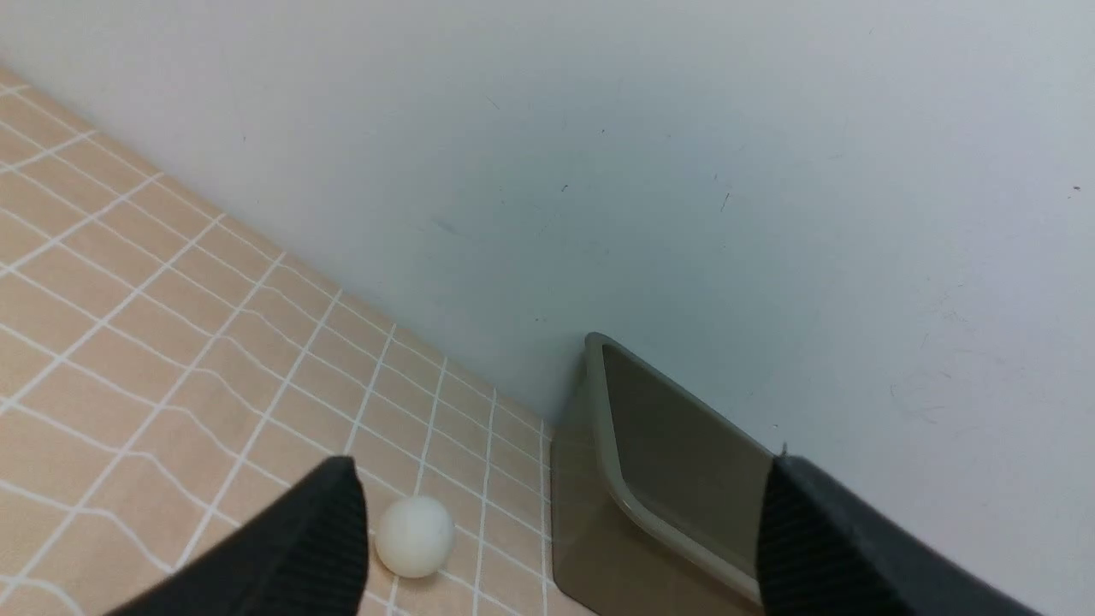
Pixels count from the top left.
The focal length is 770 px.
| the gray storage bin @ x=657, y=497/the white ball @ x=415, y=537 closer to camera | white ball |
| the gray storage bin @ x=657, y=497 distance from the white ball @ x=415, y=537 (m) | 0.325 |
